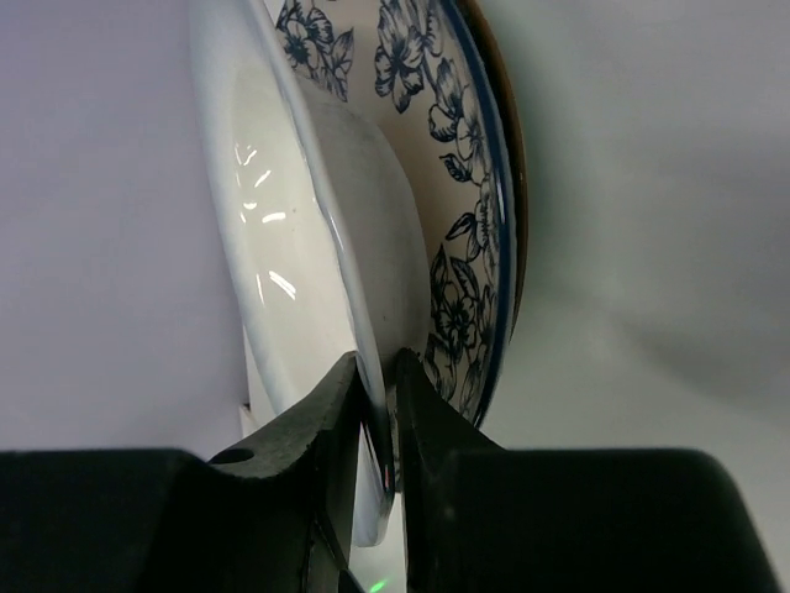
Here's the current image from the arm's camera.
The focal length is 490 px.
The off-center distance of the blue floral plate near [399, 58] from the gripper centerline is 6 mm right.
The gripper's remaining advance to be level with the blue floral plate is 83 mm.
